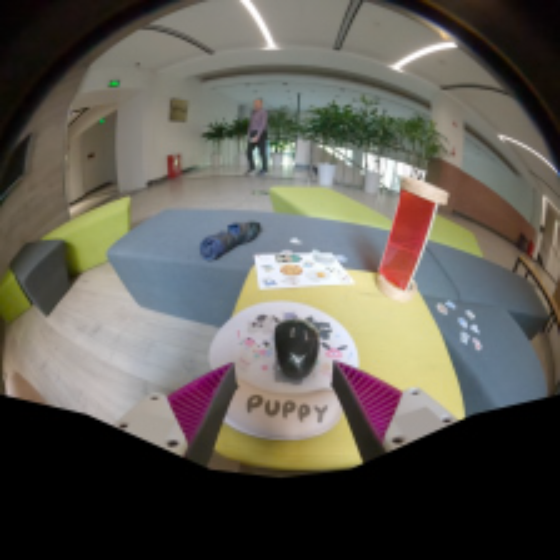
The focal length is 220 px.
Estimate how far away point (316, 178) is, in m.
4.39
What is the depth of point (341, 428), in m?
0.22
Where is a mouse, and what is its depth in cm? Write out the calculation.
Location: (296, 341)
Opposite edges: (276, 350), (318, 350)
Span in the image = 318 - 276 = 42 px
Physical span ~ 5.6 cm
Depth = focal length * physical span / span in the image = 220 * 5.6 / 42 = 29.3 cm
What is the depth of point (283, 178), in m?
4.16
